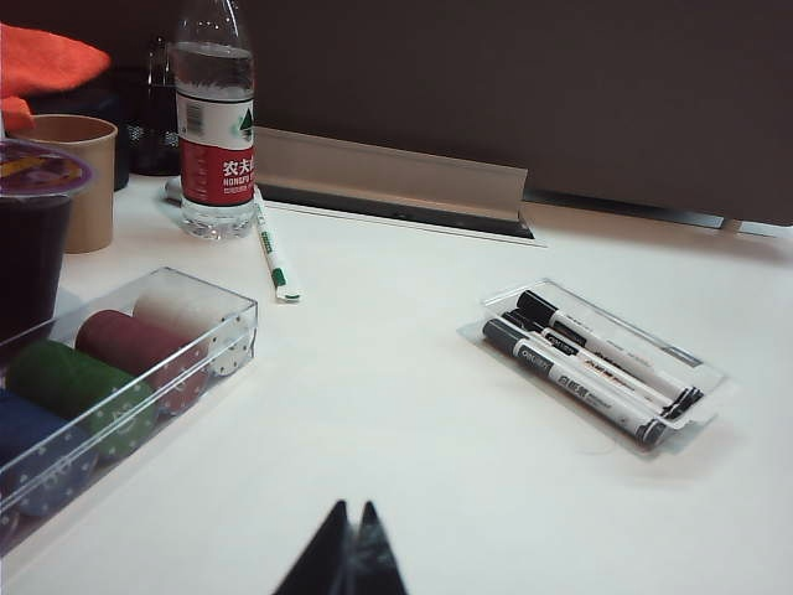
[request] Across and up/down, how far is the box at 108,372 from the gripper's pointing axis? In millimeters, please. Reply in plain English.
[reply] The sideways and vertical offset from the gripper's axis to the box at 108,372 is 142 millimeters left and 90 millimeters down.
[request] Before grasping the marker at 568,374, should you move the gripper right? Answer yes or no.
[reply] Yes.
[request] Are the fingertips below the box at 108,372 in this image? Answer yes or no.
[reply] Yes.
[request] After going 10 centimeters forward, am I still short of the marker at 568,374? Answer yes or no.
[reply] Yes.
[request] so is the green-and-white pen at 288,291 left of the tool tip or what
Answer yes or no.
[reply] Yes.
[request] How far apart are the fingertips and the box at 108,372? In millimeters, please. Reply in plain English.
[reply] The Euclidean distance from the gripper fingertips to the box at 108,372 is 234 millimeters.
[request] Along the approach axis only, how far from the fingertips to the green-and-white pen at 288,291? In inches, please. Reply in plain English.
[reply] The green-and-white pen at 288,291 lies ahead of the gripper tips, along the gripper axis, by 12.8 inches.
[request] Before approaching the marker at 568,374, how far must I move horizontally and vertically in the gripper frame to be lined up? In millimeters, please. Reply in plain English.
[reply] The alignment correction needed for the marker at 568,374 in the gripper frame is 117 millimeters right and 152 millimeters down.
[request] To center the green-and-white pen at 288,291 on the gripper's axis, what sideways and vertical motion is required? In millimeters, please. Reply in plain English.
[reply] The sideways and vertical offset from the gripper's axis to the green-and-white pen at 288,291 is 88 millimeters left and 130 millimeters down.
